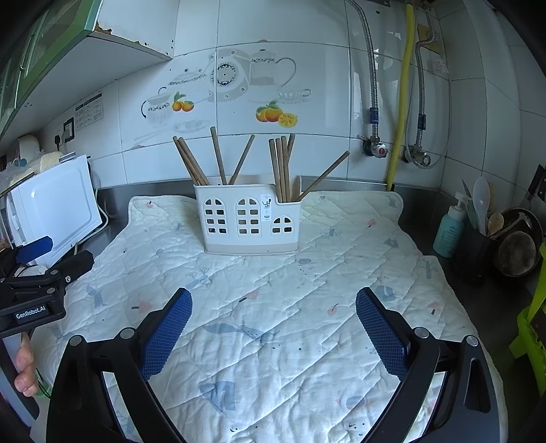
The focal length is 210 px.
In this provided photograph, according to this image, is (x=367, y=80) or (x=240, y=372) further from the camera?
(x=367, y=80)

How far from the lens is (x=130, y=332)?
6.2cm

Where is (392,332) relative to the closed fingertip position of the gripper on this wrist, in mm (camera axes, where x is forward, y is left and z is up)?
(-63, -46, -3)

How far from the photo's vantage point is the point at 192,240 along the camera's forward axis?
1.511ft

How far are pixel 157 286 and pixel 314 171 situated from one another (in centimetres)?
44.1

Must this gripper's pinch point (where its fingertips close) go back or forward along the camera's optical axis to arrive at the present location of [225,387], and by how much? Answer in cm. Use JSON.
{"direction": "forward", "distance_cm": 5.2}

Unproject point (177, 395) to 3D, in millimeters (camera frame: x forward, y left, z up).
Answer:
(163, 106, -182)

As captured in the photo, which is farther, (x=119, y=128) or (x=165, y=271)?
(x=119, y=128)

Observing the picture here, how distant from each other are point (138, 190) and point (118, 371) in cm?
64.0

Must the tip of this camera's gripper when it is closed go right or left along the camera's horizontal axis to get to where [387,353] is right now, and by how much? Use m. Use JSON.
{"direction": "right", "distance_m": 0.046}

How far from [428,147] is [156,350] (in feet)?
2.222

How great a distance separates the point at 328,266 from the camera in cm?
37.8

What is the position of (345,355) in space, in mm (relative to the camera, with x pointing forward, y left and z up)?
(214, -90, -152)

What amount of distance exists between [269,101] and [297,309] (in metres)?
0.452

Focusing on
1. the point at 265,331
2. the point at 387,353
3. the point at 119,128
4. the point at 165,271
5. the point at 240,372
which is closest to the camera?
the point at 387,353

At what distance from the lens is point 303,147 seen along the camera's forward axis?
1.590ft

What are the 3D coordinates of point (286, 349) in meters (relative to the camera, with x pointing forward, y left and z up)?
(0.229, -0.017, -0.145)

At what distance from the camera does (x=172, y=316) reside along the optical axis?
81mm

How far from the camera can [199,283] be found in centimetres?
33.5

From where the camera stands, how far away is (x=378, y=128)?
0.440 meters

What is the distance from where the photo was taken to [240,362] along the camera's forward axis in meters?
0.212

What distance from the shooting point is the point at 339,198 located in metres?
0.502

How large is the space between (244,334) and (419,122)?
0.593 m

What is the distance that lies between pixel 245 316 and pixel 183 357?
0.347ft

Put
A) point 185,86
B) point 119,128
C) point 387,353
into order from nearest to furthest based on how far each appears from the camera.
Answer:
point 387,353
point 185,86
point 119,128

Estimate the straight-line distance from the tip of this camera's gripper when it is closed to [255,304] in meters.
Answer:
0.185
